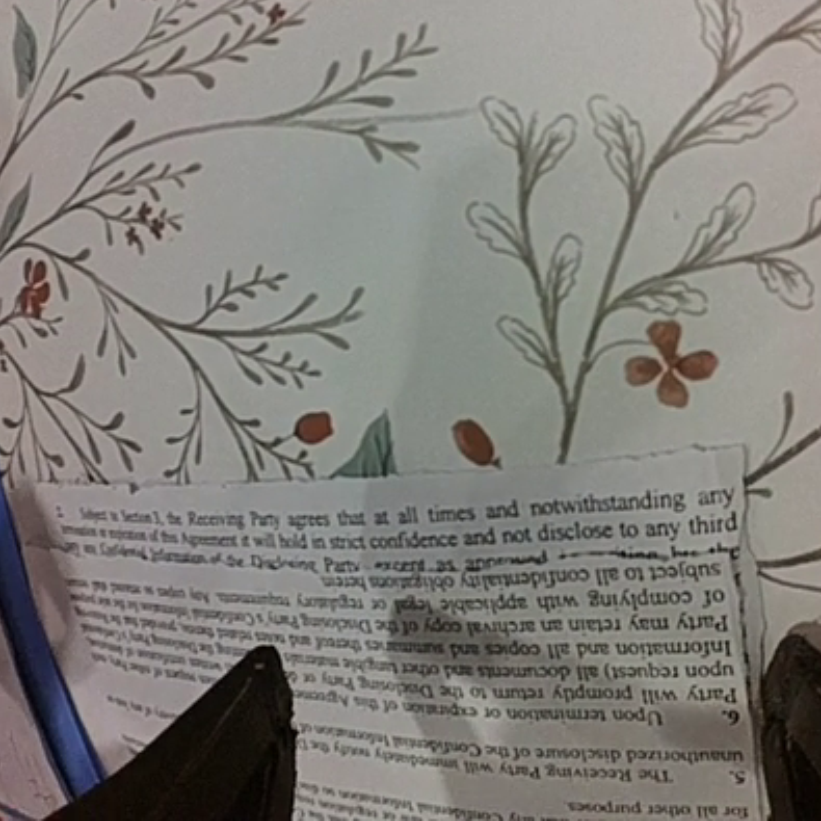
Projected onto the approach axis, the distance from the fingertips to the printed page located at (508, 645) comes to 0.014m.
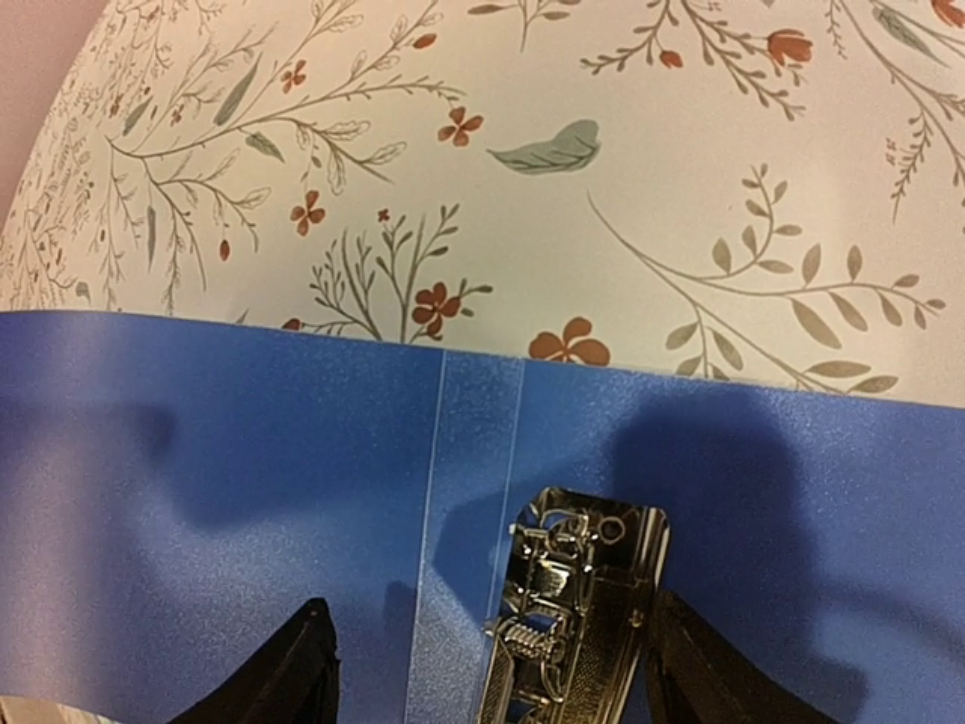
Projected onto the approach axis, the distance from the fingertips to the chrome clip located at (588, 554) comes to 0.008m.
